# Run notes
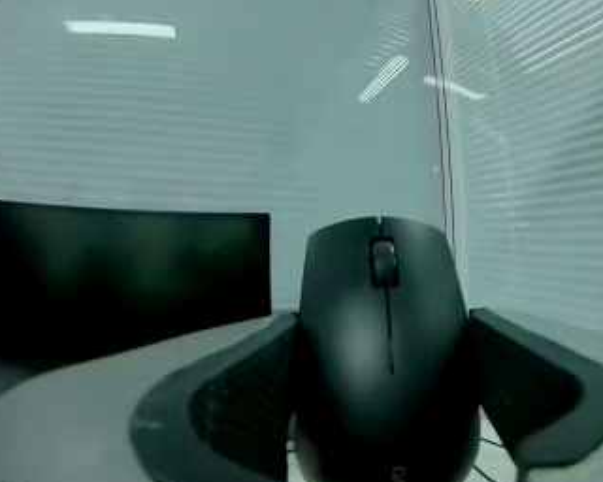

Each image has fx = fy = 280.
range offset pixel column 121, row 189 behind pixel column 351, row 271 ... 42.5 centimeters
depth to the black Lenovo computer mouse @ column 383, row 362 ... 9.8 centimeters
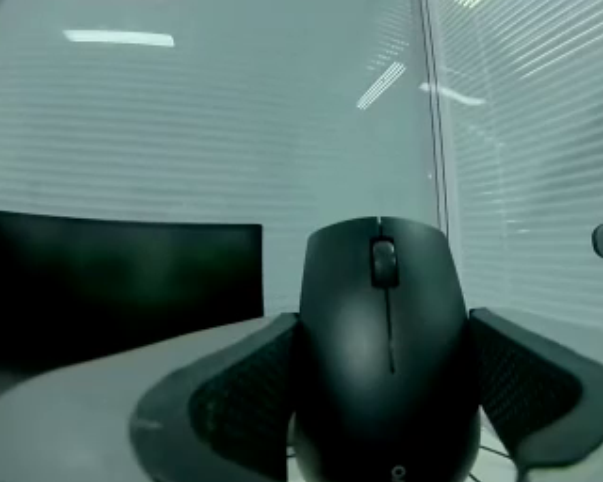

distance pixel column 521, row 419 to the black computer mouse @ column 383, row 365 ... 5.1 centimeters
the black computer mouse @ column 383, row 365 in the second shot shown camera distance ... 9.9 centimeters
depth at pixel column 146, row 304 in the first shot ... 37.3 centimeters
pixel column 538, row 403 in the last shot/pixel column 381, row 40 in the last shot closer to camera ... Pixel column 538, row 403 in the last shot
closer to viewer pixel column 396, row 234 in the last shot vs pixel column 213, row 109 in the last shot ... Pixel column 396, row 234 in the last shot
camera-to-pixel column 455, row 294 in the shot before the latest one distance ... 10.2 centimeters
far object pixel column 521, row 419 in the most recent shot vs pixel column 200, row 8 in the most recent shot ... Pixel column 200, row 8 in the most recent shot
